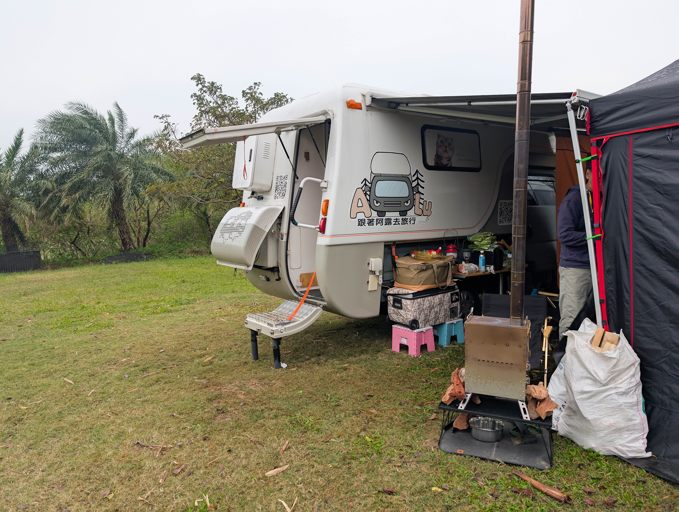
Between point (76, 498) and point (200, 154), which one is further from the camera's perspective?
point (200, 154)

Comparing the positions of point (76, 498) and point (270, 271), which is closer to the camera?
point (76, 498)

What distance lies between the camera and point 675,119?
3094 millimetres

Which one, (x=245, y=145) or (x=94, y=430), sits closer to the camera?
(x=94, y=430)

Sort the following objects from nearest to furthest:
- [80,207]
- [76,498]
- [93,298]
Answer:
[76,498] < [93,298] < [80,207]

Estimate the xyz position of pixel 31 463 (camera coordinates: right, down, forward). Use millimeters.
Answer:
(-2159, 1456, 3441)

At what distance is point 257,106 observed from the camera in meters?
13.3

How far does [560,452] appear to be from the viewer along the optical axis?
3.31m

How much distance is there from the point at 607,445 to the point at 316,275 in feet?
10.4

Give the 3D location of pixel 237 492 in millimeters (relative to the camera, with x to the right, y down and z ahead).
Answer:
(-636, 1463, 3043)

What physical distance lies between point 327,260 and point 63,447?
9.03 feet

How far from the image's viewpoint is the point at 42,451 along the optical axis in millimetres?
3605

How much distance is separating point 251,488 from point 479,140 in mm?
5011

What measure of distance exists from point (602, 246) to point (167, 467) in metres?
3.44

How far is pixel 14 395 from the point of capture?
468 cm

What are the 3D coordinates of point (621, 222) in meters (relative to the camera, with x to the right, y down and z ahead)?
(1.98, -0.23, 3.45)

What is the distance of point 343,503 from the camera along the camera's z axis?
289 cm

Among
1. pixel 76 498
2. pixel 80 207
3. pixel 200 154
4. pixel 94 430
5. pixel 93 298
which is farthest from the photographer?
pixel 80 207

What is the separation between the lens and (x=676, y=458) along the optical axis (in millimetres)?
3027

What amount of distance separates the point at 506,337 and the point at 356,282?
7.24ft

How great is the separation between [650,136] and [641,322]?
4.11 ft

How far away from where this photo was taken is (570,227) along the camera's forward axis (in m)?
4.23

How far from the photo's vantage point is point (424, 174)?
581cm
